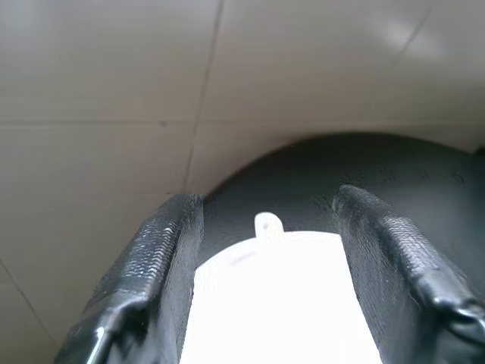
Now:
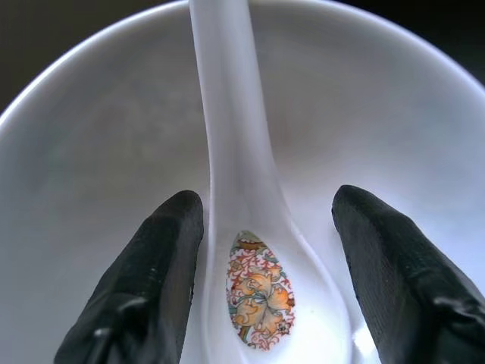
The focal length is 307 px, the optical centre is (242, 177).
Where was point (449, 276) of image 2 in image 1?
on the gripper
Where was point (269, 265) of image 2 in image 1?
out of view
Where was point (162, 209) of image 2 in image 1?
on the gripper
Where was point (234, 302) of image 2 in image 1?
out of view
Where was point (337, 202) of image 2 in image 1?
on the gripper
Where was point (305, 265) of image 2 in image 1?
out of view
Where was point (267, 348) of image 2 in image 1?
out of view
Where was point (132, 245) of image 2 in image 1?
on the gripper
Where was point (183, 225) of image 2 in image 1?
on the gripper
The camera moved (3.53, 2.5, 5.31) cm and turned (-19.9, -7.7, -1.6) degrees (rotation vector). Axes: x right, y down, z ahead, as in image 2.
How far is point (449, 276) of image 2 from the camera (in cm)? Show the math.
Same point in image 1: it moves with the camera, so can't triangulate
Depth by eye ≈ 5.7 cm
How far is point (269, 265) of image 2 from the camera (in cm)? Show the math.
Same point in image 1: out of view, so can't triangulate
Depth by eye ≈ 10.9 cm
